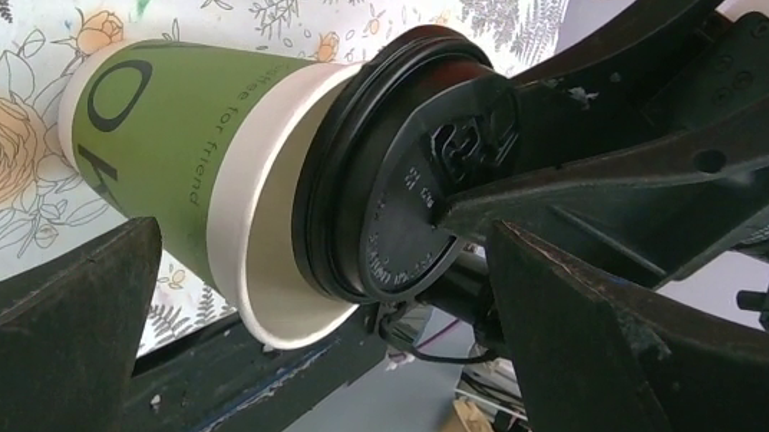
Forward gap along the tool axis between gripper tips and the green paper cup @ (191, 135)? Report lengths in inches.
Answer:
About 1in
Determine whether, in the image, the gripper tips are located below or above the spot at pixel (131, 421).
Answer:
Above
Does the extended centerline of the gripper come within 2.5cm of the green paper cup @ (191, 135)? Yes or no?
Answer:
No
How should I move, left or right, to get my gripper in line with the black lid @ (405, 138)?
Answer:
Right
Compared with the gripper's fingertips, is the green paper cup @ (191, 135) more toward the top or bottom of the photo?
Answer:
Top
